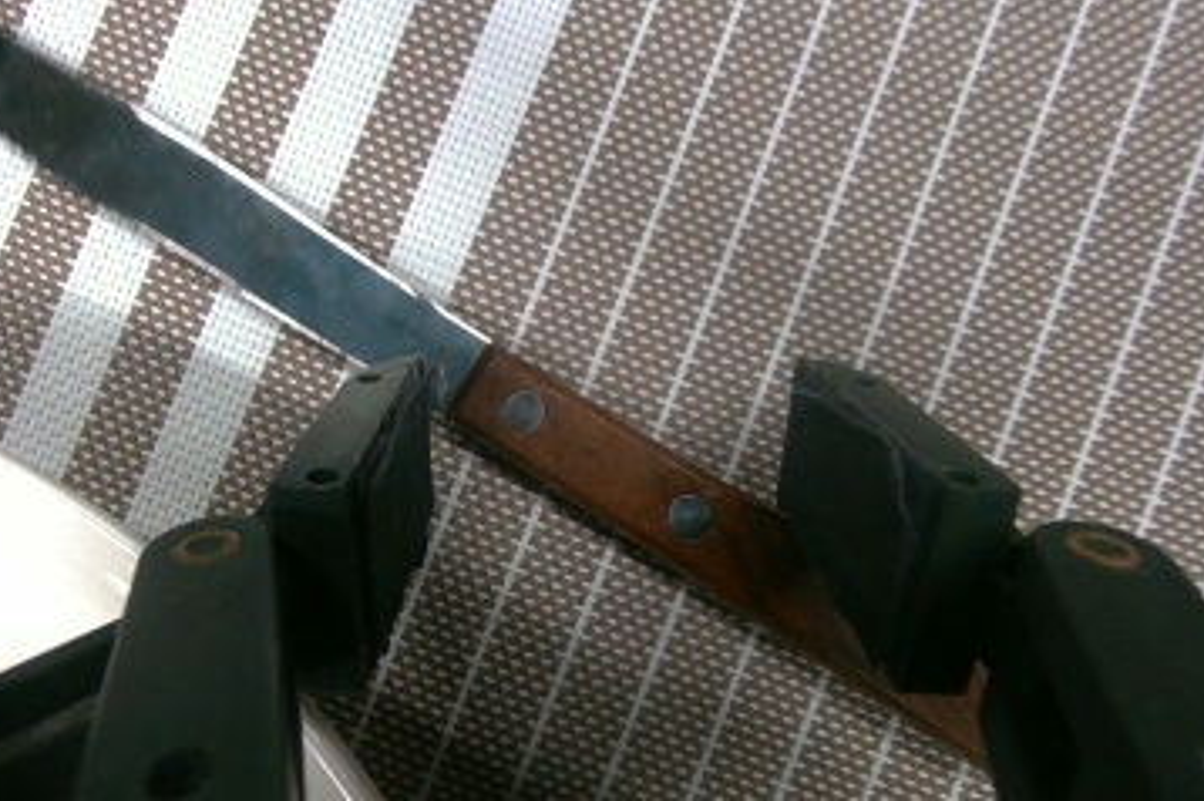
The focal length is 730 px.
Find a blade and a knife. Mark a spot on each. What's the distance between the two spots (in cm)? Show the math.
Blade: pixel (79, 129), depth ≈ 11.3 cm
Knife: pixel (122, 159), depth ≈ 11.3 cm
Difference across the image ≈ 0.8 cm
Depth difference = 11.3 − 11.3 = 0.0 cm
Distance = √(difference across the image² + depth difference²) = √(0.8² + 0.0²) = 0.8 cm
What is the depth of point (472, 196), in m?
0.114
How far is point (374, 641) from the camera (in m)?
0.071
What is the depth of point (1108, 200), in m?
0.116
